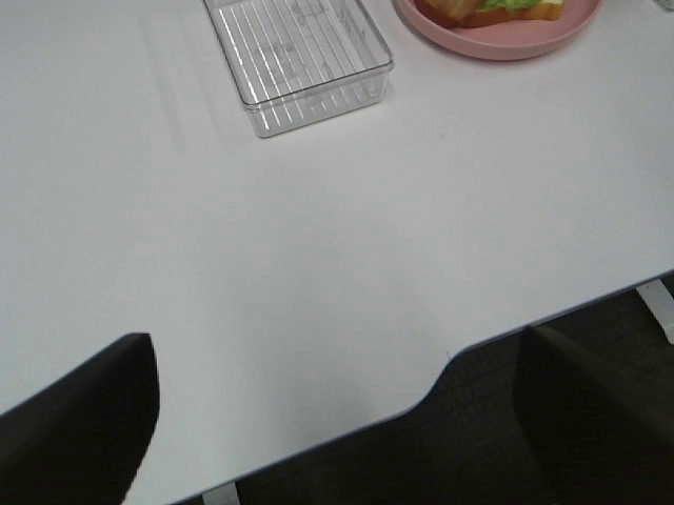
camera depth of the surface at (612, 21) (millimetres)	519
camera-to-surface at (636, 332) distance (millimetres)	1181
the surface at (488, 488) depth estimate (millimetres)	1025
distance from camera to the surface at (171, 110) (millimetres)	473
